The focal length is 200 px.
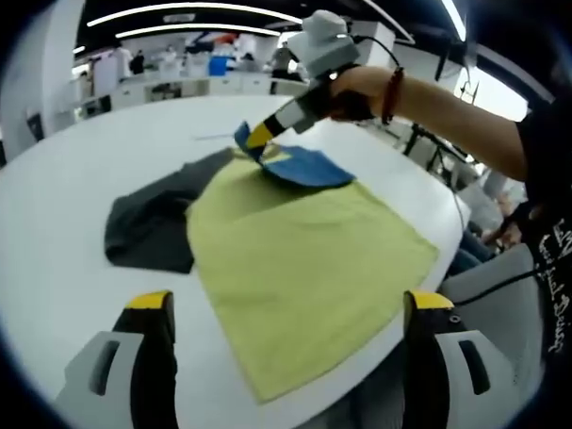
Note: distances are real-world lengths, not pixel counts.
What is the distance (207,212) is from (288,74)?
2.962m

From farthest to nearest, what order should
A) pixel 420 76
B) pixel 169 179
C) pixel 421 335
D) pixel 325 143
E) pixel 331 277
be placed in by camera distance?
pixel 420 76, pixel 325 143, pixel 169 179, pixel 331 277, pixel 421 335

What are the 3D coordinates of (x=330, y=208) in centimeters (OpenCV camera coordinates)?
(7.7, -1.0, 34.3)

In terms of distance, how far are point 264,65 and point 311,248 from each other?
5.001 meters

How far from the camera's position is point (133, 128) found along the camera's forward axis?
18.97 inches

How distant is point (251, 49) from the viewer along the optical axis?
15.055 feet

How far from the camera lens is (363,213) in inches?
13.81

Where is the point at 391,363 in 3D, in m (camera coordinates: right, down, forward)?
(0.120, 0.172, 0.157)

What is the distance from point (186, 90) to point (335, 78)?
4.926 meters

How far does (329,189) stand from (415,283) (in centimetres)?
23.8

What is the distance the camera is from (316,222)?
1.024 feet

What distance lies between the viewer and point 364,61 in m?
3.175

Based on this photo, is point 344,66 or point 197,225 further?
point 197,225

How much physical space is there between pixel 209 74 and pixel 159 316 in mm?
2663

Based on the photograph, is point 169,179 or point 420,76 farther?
point 420,76

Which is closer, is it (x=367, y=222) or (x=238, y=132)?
(x=238, y=132)

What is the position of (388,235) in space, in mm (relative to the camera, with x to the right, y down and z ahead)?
(181, 37, 320)

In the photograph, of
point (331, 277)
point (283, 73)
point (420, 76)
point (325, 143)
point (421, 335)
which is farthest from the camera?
point (420, 76)

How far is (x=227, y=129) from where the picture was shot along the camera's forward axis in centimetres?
53.7

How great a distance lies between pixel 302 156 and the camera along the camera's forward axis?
18.50 inches

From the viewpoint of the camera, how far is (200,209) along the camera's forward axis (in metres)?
0.282

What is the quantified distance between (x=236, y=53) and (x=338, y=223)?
21.810ft

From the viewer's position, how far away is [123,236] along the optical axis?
20.2 centimetres
